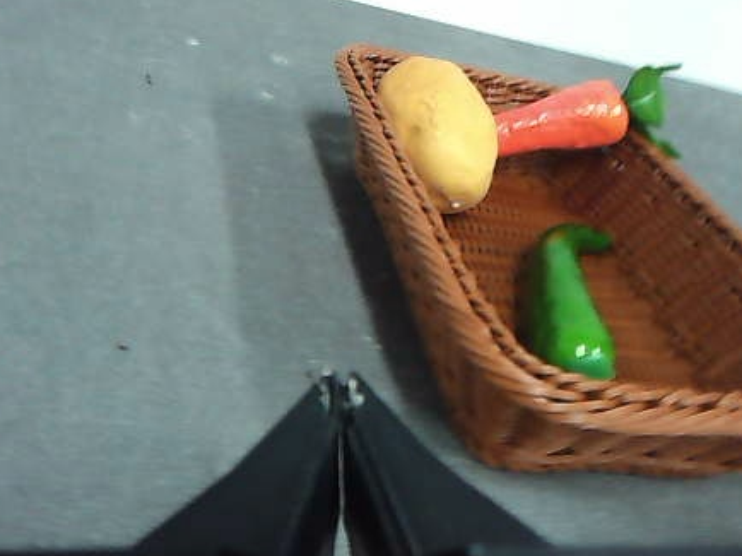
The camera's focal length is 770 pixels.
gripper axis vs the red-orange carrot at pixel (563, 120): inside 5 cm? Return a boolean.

False

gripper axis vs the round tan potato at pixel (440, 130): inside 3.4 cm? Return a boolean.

False

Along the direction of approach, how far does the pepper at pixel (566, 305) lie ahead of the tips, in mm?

Still 183 mm.

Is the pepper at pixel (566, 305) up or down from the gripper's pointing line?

Move the gripper down.

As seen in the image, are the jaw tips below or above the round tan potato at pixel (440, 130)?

In the image, the jaw tips are below the round tan potato at pixel (440, 130).

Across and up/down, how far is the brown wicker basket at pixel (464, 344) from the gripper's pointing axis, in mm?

You'd move 41 mm right and 49 mm down.

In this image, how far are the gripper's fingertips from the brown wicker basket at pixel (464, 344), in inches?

The gap is 5.1 in.

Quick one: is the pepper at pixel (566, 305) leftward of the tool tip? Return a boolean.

False

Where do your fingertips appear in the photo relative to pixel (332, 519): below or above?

In the photo, the fingertips are above pixel (332, 519).

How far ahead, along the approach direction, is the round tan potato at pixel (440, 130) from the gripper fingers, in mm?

Approximately 267 mm.

